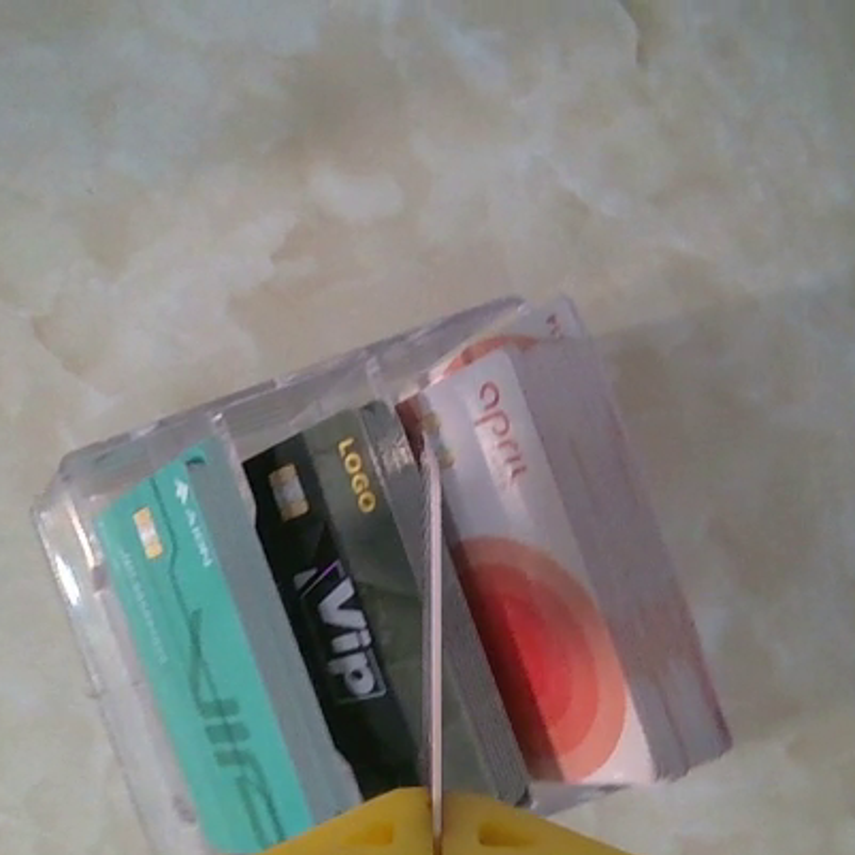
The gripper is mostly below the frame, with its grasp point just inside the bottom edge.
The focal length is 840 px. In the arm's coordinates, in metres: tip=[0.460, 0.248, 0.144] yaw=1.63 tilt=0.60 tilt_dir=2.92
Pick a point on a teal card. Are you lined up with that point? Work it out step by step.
Teal card: at (205, 640)
Going straight down, the gripper lands at: (352, 733)
Error right in the picture ≈ -0.031 m
Error up in the picture ≈ 0.020 m
Picture right, in the arm's axes = (cos(yaw), sin(yaw)) = (cos(1.63), sin(1.63)) = (-0.059, 0.998)
Picture up, in the arm's axes = (-sin(yaw), cos(yaw)) = (-0.998, -0.059)
Move = error right * picture right + error up * picture up = -0.031 * (-0.059, 0.998) + 0.020 * (-0.998, -0.059) = (-0.018, -0.032) m
Goal = tip + move = (0.460, 0.248) + (-0.018, -0.032) = (0.442, 0.216) m
Length of the move = sqrt((-0.018)^2 + (-0.032)^2) = 0.037 m
Lined up (within 0.02 m)? 0.037 >= 0.02, so no
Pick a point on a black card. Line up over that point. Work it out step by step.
Black card: at (331, 619)
Going straight down, the gripper lands at: (352, 733)
Error right in the picture ≈ -0.005 m
Error up in the picture ≈ 0.024 m
Picture right, in the arm's axes = (cos(yaw), sin(yaw)) = (cos(1.63), sin(1.63)) = (-0.059, 0.998)
Picture up, in the arm's axes = (-sin(yaw), cos(yaw)) = (-0.998, -0.059)
Move = error right * picture right + error up * picture up = -0.005 * (-0.059, 0.998) + 0.024 * (-0.998, -0.059) = (-0.024, -0.006) m
Goal = tip + move = (0.460, 0.248) + (-0.024, -0.006) = (0.436, 0.242) m
Length of the move = sqrt((-0.024)^2 + (-0.006)^2) = 0.025 m
Lined up already (within 0.02 m)? 0.025 >= 0.02, so no
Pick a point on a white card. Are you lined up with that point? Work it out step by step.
White card: at (544, 619)
Going straight down, the gripper lands at: (352, 733)
Error right in the picture ≈ 0.035 m
Error up in the picture ≈ 0.024 m
Picture right, in the arm's axes = (cos(yaw), sin(yaw)) = (cos(1.63), sin(1.63)) = (-0.059, 0.998)
Picture up, in the arm's axes = (-sin(yaw), cos(yaw)) = (-0.998, -0.059)
Move = error right * picture right + error up * picture up = 0.035 * (-0.059, 0.998) + 0.024 * (-0.998, -0.059) = (-0.026, 0.034) m
Goal = tip + move = (0.460, 0.248) + (-0.026, 0.034) = (0.434, 0.282) m
Length of the move = sqrt((-0.026)^2 + 0.034^2) = 0.043 m
Lined up (within 0.02 m)? 0.043 >= 0.02, so no
